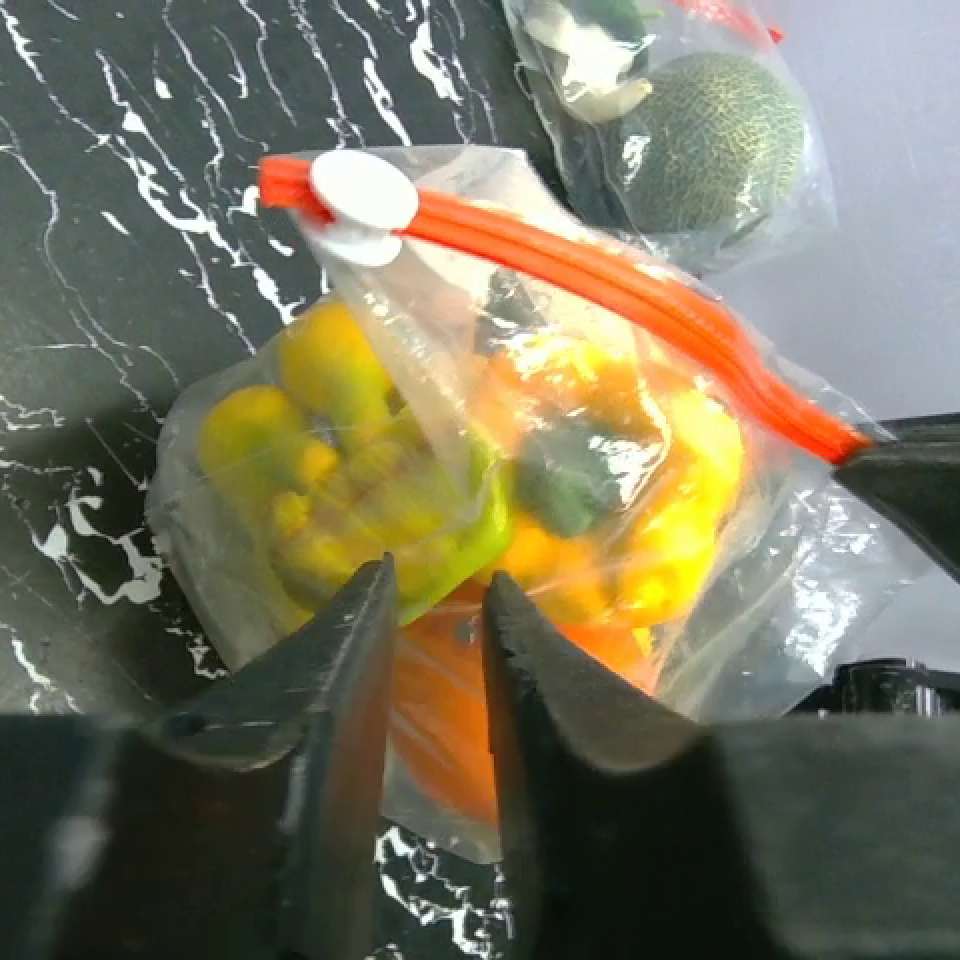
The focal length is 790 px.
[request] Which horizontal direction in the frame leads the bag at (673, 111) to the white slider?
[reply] left
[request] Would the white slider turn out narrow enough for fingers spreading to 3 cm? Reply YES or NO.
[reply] YES
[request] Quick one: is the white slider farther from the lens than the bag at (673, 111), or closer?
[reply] closer
